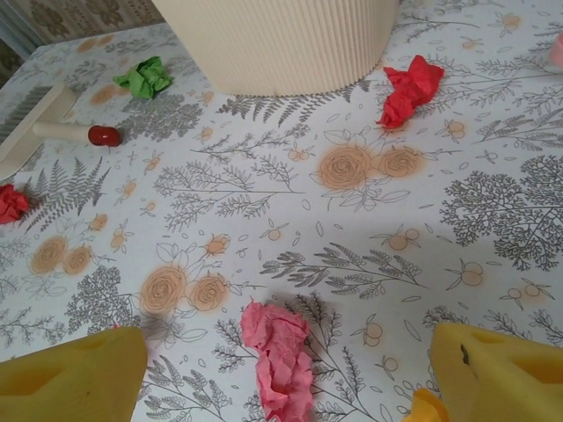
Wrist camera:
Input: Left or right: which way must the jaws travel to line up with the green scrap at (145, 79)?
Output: left
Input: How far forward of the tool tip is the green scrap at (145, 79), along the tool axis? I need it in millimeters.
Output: 365 millimeters
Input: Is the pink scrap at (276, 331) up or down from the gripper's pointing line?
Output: down
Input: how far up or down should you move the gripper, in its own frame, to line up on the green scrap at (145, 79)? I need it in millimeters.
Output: up: 42 millimeters
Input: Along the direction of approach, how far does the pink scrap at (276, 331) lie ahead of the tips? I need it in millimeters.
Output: 82 millimeters
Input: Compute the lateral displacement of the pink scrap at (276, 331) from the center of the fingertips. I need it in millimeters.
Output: left: 5 millimeters
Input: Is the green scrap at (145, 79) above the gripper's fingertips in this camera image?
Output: yes
